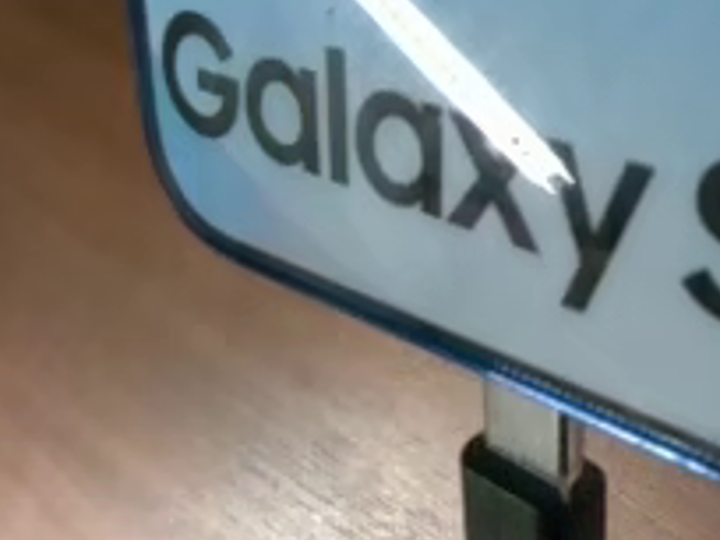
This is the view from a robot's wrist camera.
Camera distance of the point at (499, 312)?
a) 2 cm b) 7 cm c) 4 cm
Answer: b)
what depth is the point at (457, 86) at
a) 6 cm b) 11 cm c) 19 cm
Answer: a)
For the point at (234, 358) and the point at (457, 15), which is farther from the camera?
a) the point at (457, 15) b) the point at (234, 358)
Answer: b)
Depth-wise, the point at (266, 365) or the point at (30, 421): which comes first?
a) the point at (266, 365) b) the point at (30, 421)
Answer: a)
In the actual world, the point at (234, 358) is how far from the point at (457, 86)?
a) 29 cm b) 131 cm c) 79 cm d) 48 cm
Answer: d)
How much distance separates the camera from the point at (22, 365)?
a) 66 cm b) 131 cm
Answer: a)
